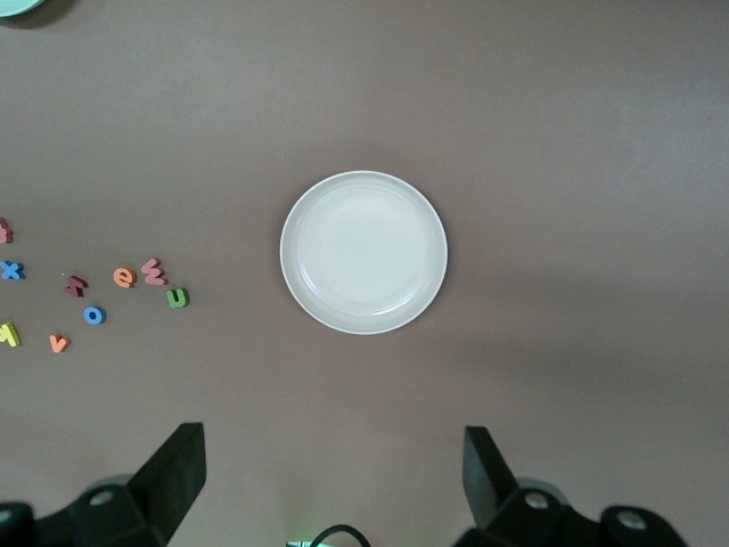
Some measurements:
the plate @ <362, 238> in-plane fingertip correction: Right: 0.01 m, up: 0.06 m.
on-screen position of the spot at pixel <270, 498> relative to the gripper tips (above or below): Below.
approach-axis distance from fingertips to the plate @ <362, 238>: 0.38 m.
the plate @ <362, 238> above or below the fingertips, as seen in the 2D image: Above.
